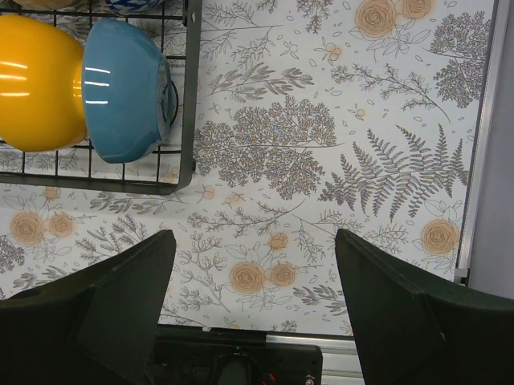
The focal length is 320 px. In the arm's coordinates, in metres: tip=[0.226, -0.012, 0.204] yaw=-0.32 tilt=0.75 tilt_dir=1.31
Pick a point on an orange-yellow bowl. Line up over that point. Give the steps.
Orange-yellow bowl: at (42, 112)
Spot straight below the gripper: (265, 190)
Error right in the image: about -0.167 m
Error up in the image: about 0.070 m
Image right, in the arm's axes = (cos(yaw), sin(yaw)) = (cos(-0.32), sin(-0.32)) = (0.949, -0.315)
Image up, in the arm's axes = (-sin(yaw), cos(yaw)) = (0.315, 0.949)
Move = error right * image right + error up * image up = -0.167 * (0.949, -0.315) + 0.070 * (0.315, 0.949) = (-0.136, 0.119) m
Goal = tip + move = (0.226, -0.012) + (-0.136, 0.119) = (0.090, 0.107) m
Length of the move = sqrt((-0.136)^2 + 0.119^2) = 0.181 m
Lined up before the move (within 0.02 m)? 0.181 >= 0.02, so no
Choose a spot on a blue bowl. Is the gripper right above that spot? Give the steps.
Blue bowl: at (127, 95)
Spot straight below the gripper: (265, 190)
Error right in the image: about -0.097 m
Error up in the image: about 0.080 m
Image right, in the arm's axes = (cos(yaw), sin(yaw)) = (cos(-0.32), sin(-0.32)) = (0.949, -0.315)
Image up, in the arm's axes = (-sin(yaw), cos(yaw)) = (0.315, 0.949)
Move = error right * image right + error up * image up = -0.097 * (0.949, -0.315) + 0.080 * (0.315, 0.949) = (-0.067, 0.106) m
Goal = tip + move = (0.226, -0.012) + (-0.067, 0.106) = (0.159, 0.094) m
Length of the move = sqrt((-0.067)^2 + 0.106^2) = 0.125 m
Lined up (within 0.02 m)? 0.125 >= 0.02, so no
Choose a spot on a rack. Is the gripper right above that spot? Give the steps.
Rack: at (131, 184)
Spot straight below the gripper: (265, 190)
Error right in the image: about -0.135 m
Error up in the image: about 0.008 m
Image right, in the arm's axes = (cos(yaw), sin(yaw)) = (cos(-0.32), sin(-0.32)) = (0.949, -0.315)
Image up, in the arm's axes = (-sin(yaw), cos(yaw)) = (0.315, 0.949)
Move = error right * image right + error up * image up = -0.135 * (0.949, -0.315) + 0.008 * (0.315, 0.949) = (-0.126, 0.050) m
Goal = tip + move = (0.226, -0.012) + (-0.126, 0.050) = (0.100, 0.038) m
Length of the move = sqrt((-0.126)^2 + 0.050^2) = 0.136 m
Lined up (within 0.02 m)? 0.136 >= 0.02, so no
